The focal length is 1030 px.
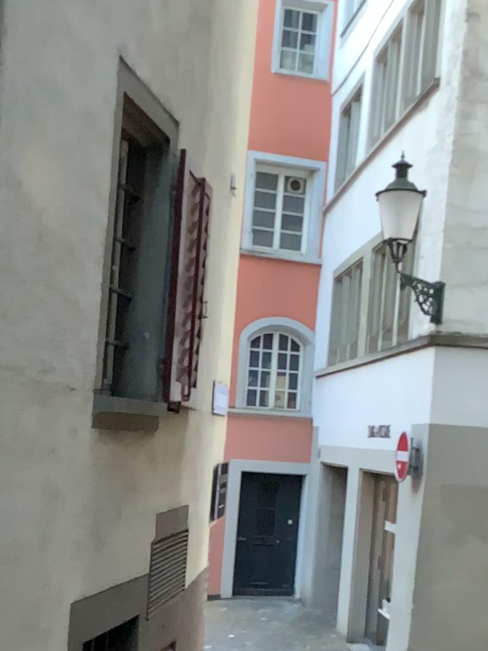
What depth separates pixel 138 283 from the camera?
190 inches

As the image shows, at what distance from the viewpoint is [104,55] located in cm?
411

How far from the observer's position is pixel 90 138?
3953 millimetres

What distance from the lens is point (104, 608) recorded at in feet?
14.5

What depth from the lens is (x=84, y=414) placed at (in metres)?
4.00

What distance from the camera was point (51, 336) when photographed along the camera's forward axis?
3.60 m
